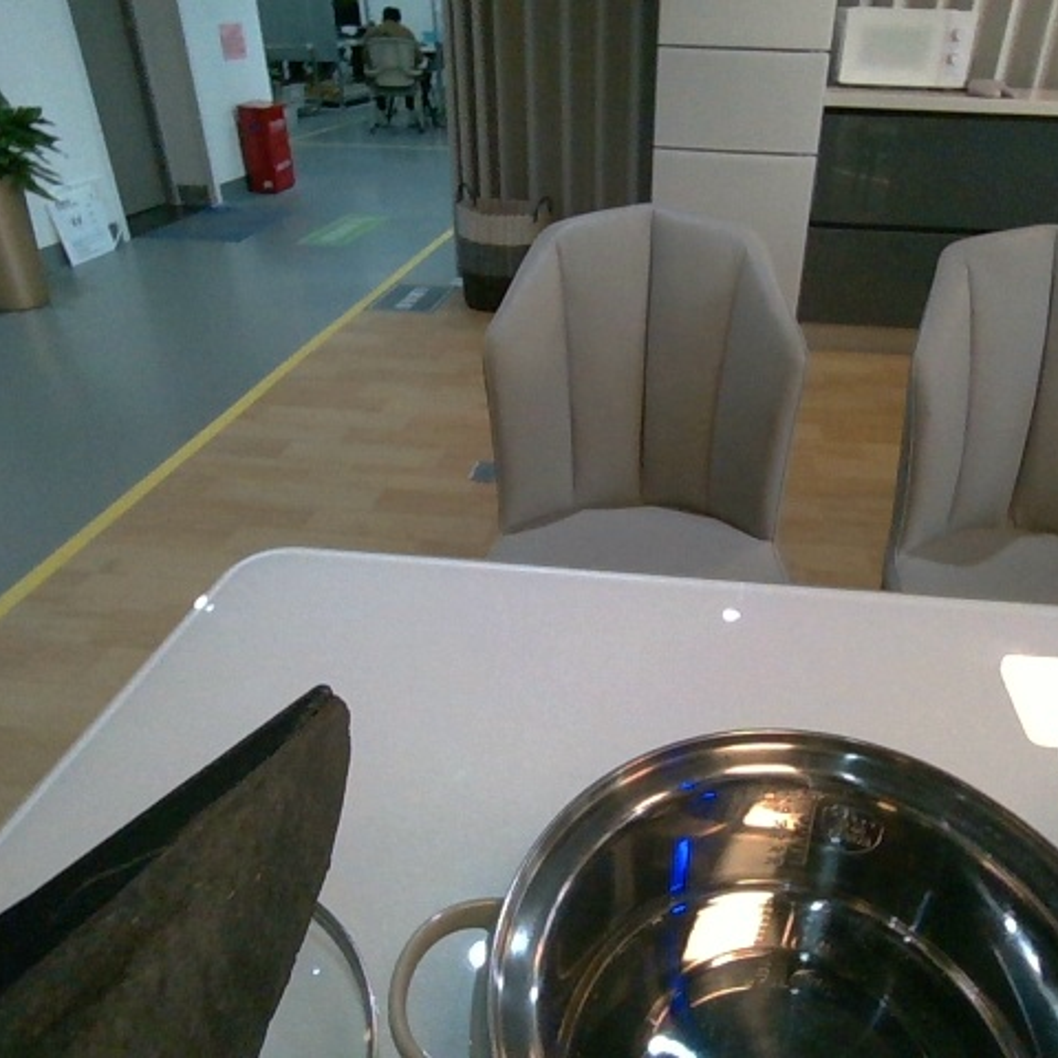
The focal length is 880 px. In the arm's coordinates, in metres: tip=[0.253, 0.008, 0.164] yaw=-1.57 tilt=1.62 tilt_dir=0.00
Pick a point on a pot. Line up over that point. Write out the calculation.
Pot: at (803, 904)
Going straight down, the gripper lands: below the picture
Offset right in the picture: about 0.084 m
Offset up in the picture: about 0.207 m
Picture right, in the arm's axes = (cos(yaw), sin(yaw)) = (cos(-1.57), sin(-1.57)) = (0.001, -1.000)
Picture up, in the arm's axes = (-sin(yaw), cos(yaw)) = (1.000, 0.001)
Move = offset right * picture right + offset up * picture up = 0.084 * (0.001, -1.000) + 0.207 * (1.000, 0.001) = (0.207, -0.084) m
Goal = tip + move = (0.253, 0.008) + (0.207, -0.084) = (0.460, -0.076) m
Length of the move = sqrt(0.207^2 + (-0.084)^2) = 0.223 m
Lined up already (within 0.02 m)? 0.223 >= 0.02, so no
